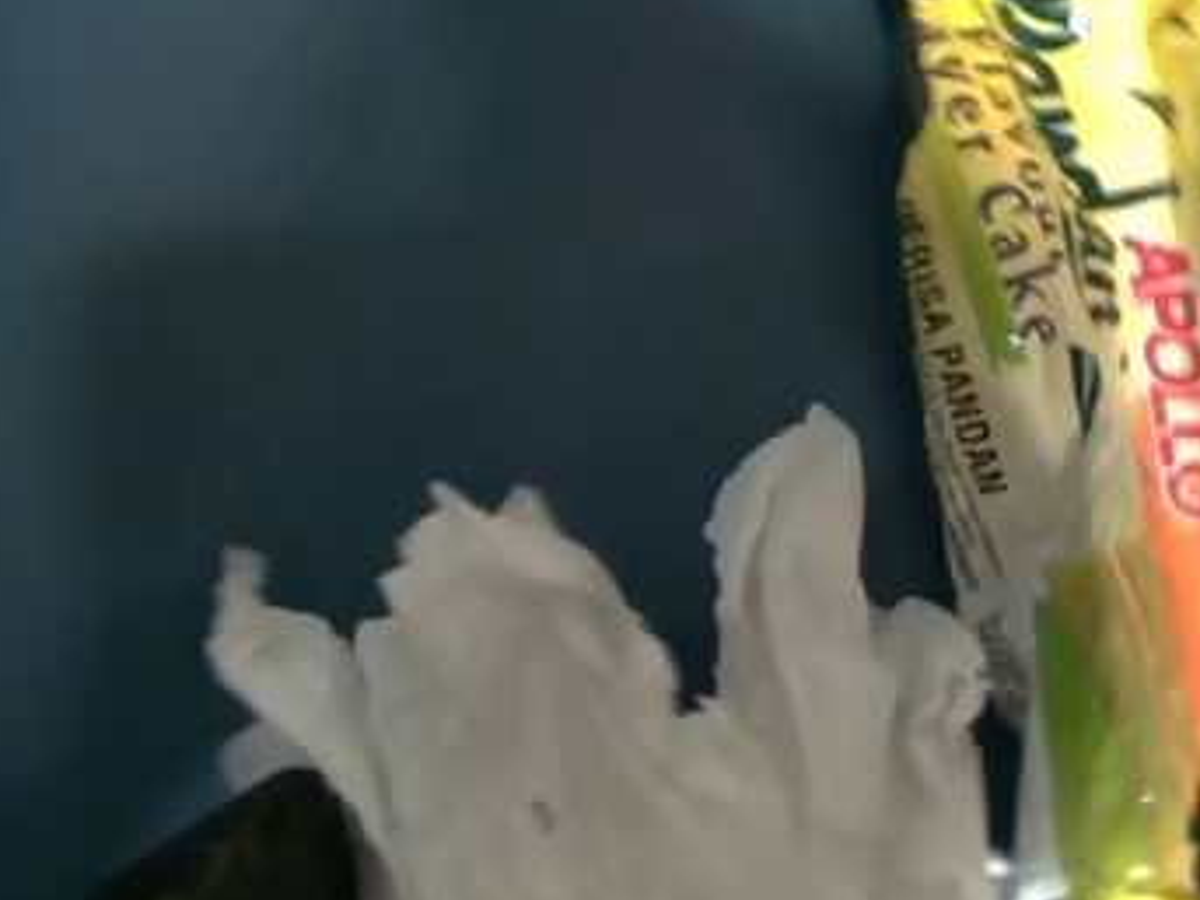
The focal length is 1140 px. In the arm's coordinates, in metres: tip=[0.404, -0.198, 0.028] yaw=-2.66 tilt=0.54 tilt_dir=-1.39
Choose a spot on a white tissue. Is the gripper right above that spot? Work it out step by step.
White tissue: pixel (673, 884)
Where the gripper would land: (751, 825)
Gap right in the picture ≈ -0.006 m
Gap up in the picture ≈ -0.003 m
Picture right, in the arm's axes = (cos(yaw), sin(yaw)) = (cos(-2.66), sin(-2.66)) = (-0.886, -0.463)
Picture up, in the arm's axes = (-sin(yaw), cos(yaw)) = (0.463, -0.886)
Move = gap right × picture right + gap up × picture up = -0.006 × (-0.886, -0.463) + (-0.003) × (0.463, -0.886) = (0.004, 0.005) m
New position = tip + move = (0.404, -0.198) + (0.004, 0.005) = (0.408, -0.193) m
Length of the move = √(0.004² + 0.005²) = 0.006 m
Lined up (within 0.02 m)? 0.006 < 0.02, so yes
